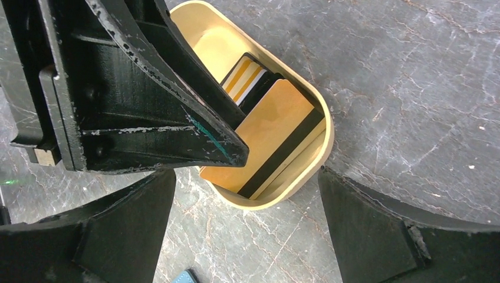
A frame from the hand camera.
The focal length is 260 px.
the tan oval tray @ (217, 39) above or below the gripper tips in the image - Above
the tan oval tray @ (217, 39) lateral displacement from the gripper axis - Left by 0.03 m
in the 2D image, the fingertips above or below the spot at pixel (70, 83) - Below
